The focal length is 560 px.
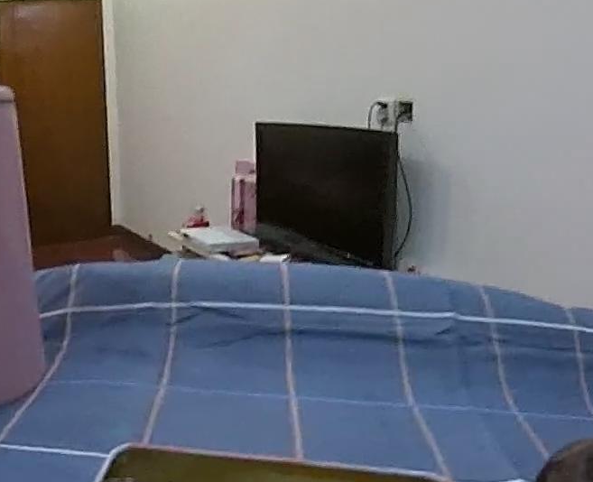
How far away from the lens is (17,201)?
34.3 cm

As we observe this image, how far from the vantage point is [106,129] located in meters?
4.277

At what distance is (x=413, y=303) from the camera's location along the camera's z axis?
0.455m

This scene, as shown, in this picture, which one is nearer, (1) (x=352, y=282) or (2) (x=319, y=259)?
(1) (x=352, y=282)

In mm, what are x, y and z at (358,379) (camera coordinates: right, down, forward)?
(48, 99, 400)

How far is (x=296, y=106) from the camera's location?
2.315 meters

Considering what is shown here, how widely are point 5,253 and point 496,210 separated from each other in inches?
56.62

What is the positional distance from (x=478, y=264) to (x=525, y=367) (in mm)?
1221

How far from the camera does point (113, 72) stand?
422.4 centimetres

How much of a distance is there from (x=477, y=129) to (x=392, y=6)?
1.767ft

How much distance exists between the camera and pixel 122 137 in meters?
4.254

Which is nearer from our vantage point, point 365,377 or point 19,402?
point 19,402

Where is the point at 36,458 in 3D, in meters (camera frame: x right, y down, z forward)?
(-0.141, 0.117, 0.260)

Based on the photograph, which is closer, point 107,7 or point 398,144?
point 398,144

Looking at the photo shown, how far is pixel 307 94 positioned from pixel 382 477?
84.96 inches

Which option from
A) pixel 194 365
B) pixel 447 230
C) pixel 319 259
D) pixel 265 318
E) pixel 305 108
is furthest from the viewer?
pixel 305 108

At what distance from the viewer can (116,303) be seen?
433mm

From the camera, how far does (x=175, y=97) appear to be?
10.903 feet

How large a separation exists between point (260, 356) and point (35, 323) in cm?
17.0

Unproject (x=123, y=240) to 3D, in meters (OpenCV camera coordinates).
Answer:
(-1.344, -0.023, 4.202)

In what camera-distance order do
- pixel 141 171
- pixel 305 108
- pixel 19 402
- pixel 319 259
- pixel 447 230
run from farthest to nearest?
pixel 141 171, pixel 305 108, pixel 319 259, pixel 447 230, pixel 19 402

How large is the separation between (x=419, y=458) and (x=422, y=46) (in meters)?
1.628

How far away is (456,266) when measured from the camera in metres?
1.680
